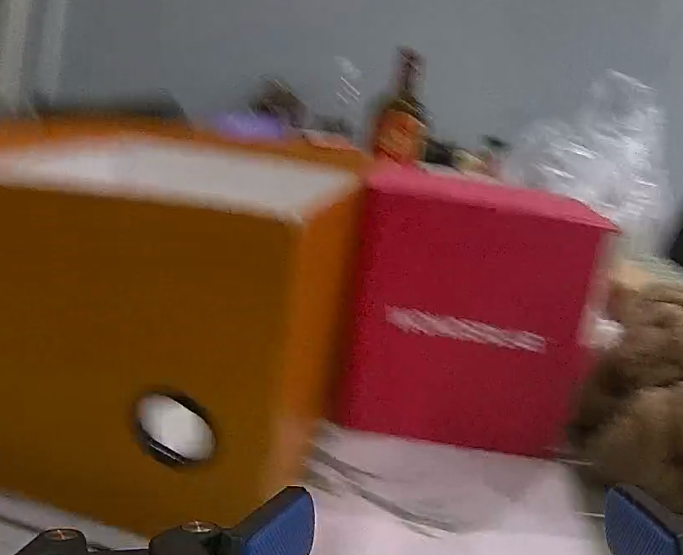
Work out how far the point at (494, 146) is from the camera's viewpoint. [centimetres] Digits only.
112.6

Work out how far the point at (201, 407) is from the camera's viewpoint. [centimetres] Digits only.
18.4

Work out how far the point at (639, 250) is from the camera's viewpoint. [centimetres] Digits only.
80.0

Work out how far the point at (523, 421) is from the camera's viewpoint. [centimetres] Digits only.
28.4

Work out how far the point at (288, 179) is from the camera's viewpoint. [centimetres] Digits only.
45.5

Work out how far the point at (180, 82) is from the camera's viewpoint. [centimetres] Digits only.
119.7

